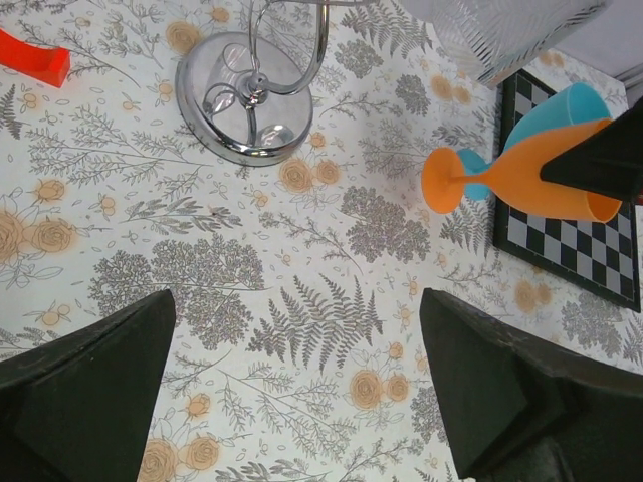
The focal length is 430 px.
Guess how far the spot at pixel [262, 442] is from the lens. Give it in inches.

15.2

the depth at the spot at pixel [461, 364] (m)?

0.114

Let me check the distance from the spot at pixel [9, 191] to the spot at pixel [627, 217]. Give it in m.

0.867

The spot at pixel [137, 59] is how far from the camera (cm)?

41.4

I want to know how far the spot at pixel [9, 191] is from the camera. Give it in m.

0.337

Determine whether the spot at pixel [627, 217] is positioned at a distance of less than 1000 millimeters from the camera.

Yep

